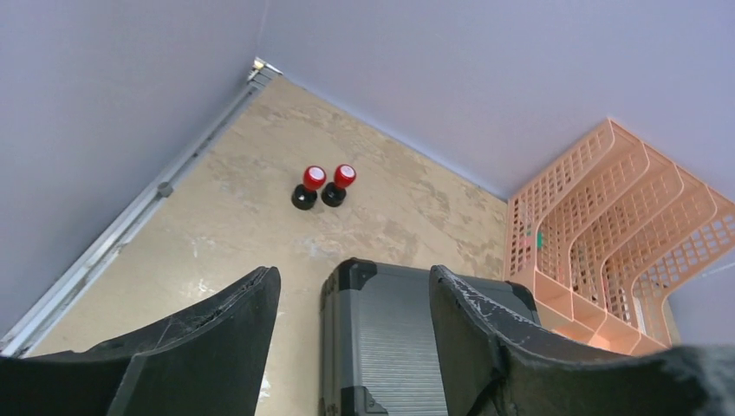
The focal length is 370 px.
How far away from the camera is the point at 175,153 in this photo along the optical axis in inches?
23.60

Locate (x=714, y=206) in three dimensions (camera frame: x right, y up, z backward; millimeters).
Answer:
(661, 10, -713)

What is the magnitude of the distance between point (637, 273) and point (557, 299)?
0.29 m

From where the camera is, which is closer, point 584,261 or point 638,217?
point 638,217

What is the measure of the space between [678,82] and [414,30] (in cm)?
45.6

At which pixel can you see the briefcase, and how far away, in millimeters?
[389, 346], 444 millimeters

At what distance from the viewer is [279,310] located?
51.2 cm

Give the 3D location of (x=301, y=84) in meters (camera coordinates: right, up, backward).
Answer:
(-0.156, 0.275, -0.803)

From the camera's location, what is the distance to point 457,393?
10.4 centimetres

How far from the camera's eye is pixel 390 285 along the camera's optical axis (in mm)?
491

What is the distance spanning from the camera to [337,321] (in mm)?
452

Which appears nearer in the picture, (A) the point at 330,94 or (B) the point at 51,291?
(B) the point at 51,291

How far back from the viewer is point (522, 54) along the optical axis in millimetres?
654

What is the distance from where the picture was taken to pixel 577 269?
0.80 m

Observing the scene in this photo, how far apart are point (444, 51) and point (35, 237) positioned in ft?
2.13

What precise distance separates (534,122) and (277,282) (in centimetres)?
72.4

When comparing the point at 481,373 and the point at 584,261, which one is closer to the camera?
the point at 481,373

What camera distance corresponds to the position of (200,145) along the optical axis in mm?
623
